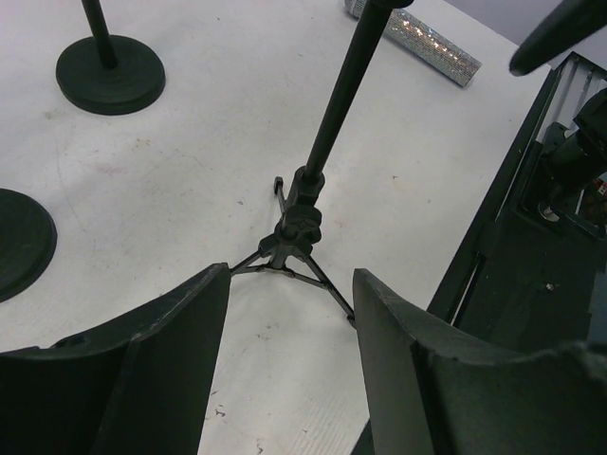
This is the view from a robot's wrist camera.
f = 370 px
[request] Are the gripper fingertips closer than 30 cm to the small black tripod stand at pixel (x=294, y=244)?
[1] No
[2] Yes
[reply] [2]
